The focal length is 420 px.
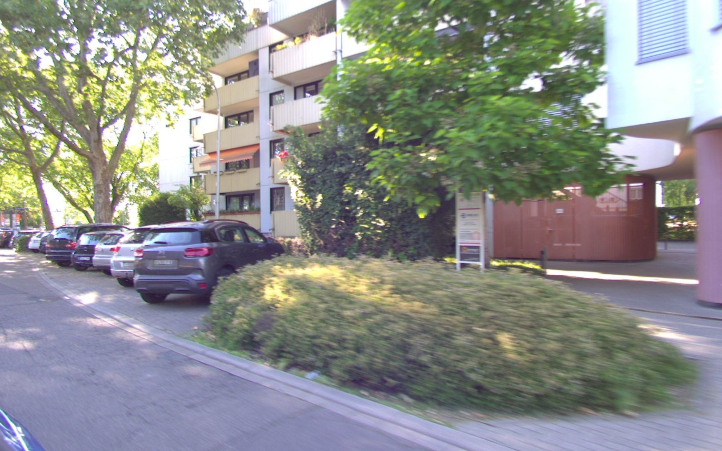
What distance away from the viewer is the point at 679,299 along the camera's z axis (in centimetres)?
844

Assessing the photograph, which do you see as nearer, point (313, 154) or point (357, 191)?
point (357, 191)

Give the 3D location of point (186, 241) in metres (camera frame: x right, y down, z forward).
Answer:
(-3.58, 0.33, 8.43)

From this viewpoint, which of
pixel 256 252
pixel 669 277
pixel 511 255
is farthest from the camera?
pixel 511 255

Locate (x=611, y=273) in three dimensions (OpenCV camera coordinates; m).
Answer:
(7.02, 1.32, 11.95)

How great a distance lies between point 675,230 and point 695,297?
16315mm

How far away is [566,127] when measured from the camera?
9.58 m

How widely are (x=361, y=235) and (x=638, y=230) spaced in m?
9.01

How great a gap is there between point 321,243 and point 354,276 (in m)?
8.13

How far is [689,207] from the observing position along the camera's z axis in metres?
21.6

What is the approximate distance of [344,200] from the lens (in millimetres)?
13187

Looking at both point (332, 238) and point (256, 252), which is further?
point (332, 238)

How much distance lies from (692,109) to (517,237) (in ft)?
26.8

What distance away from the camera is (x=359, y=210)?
40.5ft

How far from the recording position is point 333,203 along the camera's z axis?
1344cm

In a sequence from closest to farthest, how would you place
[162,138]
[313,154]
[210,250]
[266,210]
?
[210,250] < [313,154] < [266,210] < [162,138]

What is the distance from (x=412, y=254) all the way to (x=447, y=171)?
3.66m

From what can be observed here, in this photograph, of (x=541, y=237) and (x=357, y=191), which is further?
(x=541, y=237)

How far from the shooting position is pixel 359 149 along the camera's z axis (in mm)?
14049

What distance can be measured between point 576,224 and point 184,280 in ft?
41.5

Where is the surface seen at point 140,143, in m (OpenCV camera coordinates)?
(-29.65, -10.70, 54.83)

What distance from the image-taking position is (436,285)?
5.10 m

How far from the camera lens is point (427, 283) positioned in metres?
4.98
